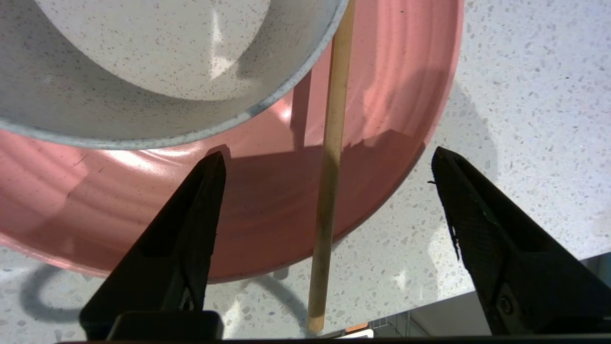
By my estimate, the tabletop at (x=516, y=95) is 17.8cm from the camera.
A string stretched from the tabletop at (x=516, y=95) to the pink plate at (x=391, y=95) would measure 9.2cm.
The pink plate at (x=391, y=95) lies at roughly 14.1cm from the camera.
The point at (x=64, y=330) has a depth from the camera of 13.1cm.
Measured point to point, the point at (x=248, y=288) and the point at (x=108, y=36) are 12.2cm apart.
The image puts the point at (x=56, y=151) at a depth of 11.3cm.
